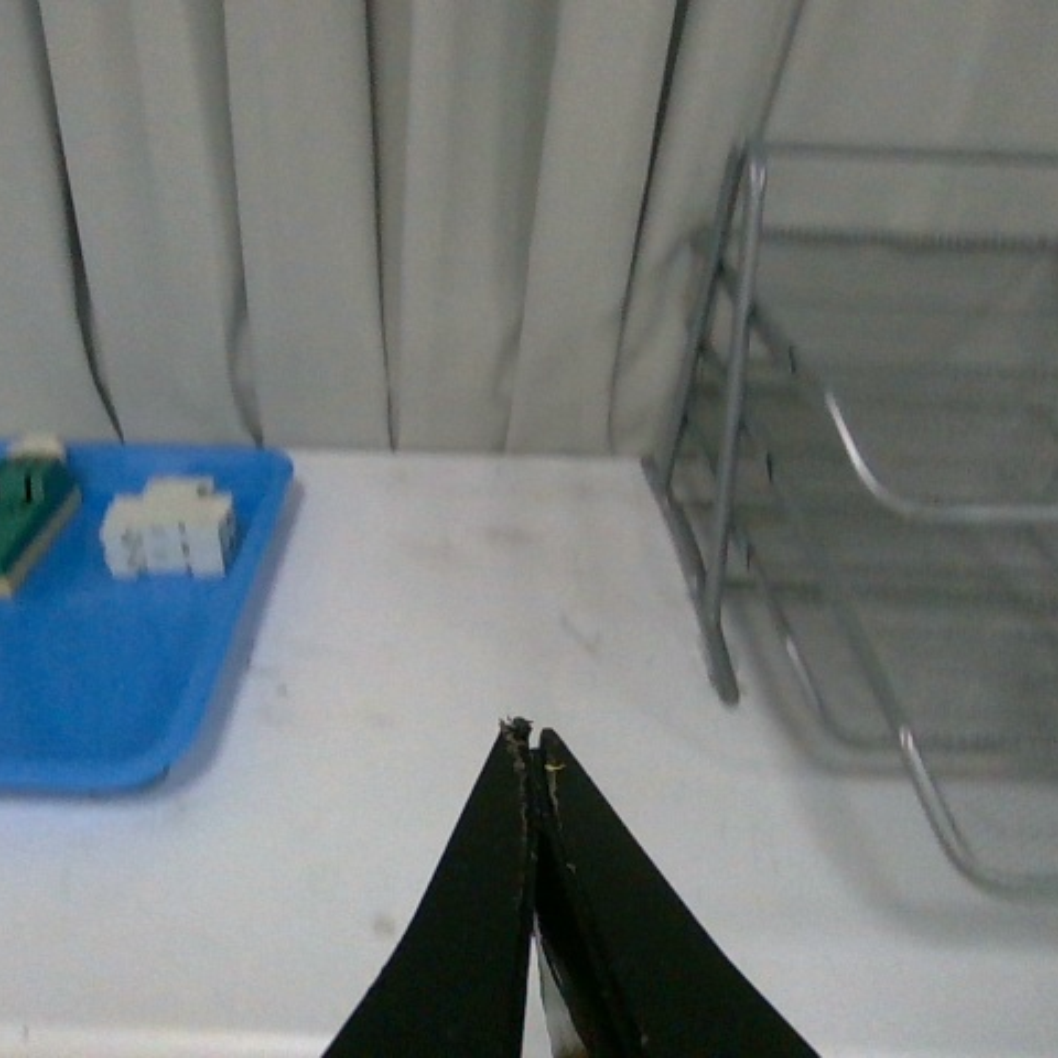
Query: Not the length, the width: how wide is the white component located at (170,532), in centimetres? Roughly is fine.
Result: 8 cm.
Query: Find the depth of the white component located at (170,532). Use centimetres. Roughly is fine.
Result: 57 cm.
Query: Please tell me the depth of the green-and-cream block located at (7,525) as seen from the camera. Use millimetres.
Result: 580 mm.
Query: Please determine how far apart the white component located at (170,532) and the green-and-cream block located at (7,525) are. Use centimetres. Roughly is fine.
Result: 11 cm.
